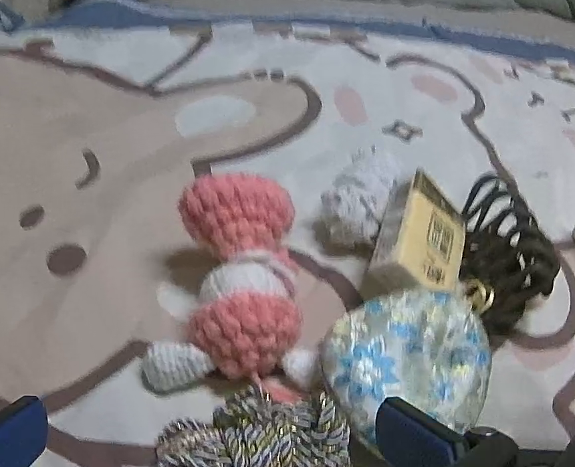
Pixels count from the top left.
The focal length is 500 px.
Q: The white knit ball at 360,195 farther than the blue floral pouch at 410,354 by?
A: 7.1 cm
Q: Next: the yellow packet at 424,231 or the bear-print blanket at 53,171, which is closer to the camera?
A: the yellow packet
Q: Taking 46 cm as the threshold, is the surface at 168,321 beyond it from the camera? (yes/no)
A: no
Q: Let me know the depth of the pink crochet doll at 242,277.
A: 24.2 cm
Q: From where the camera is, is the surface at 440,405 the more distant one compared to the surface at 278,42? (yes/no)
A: no
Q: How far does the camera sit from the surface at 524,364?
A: 27.6 cm
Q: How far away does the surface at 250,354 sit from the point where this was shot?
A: 22.9 cm
